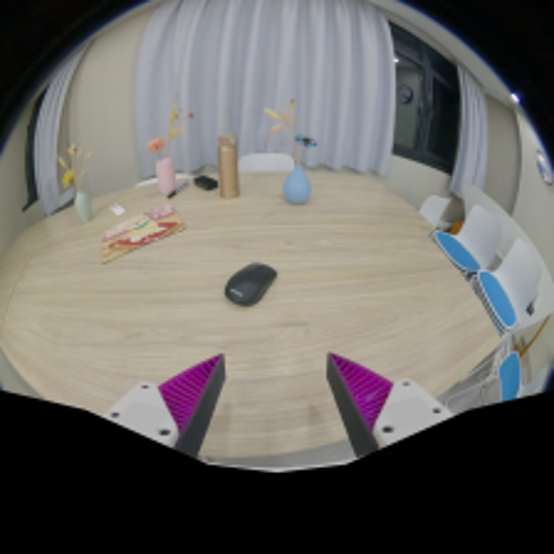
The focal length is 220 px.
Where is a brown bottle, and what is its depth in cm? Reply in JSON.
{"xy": [228, 166], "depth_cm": 59.9}
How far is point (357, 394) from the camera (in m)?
0.096
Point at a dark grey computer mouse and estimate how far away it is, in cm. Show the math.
Location: (251, 283)
Opposite edges: (238, 270), (263, 295)
Size in pixels = √((263 - 238)² + (295 - 270)²) = 35 px
Real size ≈ 6.0 cm
Distance from the camera = focal length × real size / size in pixels = 220 × 6.0 / 35 = 37.7 cm
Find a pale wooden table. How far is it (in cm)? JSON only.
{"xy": [149, 322], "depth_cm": 31.2}
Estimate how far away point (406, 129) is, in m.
1.293
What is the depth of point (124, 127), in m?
0.840
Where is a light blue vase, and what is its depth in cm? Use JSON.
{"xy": [298, 181], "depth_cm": 59.5}
